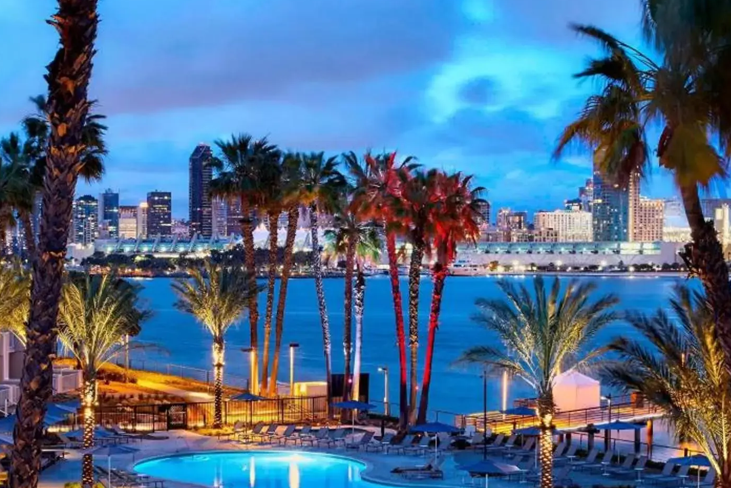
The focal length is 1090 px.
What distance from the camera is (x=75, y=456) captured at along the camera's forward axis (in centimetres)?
3943

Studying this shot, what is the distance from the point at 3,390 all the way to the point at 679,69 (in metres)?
40.3

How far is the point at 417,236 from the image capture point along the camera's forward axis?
46.2 m

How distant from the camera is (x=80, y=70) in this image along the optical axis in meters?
10.3

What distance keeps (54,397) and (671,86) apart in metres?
32.6

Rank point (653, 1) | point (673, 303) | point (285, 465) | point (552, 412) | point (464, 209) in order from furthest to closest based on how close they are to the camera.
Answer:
1. point (464, 209)
2. point (285, 465)
3. point (552, 412)
4. point (673, 303)
5. point (653, 1)

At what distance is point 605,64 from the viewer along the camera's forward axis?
684 inches

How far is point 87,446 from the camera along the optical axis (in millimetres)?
33893

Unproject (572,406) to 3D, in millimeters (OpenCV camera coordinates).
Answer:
(9579, 7556, 50929)

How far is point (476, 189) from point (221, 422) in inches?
609

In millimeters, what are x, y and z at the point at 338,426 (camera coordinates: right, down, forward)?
(-1113, 7487, 44566)

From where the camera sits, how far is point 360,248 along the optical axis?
60163 mm

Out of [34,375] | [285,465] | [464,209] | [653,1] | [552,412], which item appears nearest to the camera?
[34,375]

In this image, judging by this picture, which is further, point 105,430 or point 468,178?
point 468,178

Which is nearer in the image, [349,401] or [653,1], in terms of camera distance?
[653,1]

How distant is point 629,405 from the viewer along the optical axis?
5044 centimetres

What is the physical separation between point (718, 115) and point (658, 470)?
23.4 meters

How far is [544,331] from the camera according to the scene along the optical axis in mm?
30998

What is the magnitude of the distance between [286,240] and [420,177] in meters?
12.3

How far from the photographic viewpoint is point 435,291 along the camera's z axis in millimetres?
49693

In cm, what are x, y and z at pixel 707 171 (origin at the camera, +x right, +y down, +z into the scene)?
(448, -94, 1460)

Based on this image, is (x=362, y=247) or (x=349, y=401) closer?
(x=349, y=401)

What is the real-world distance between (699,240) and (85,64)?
827 cm
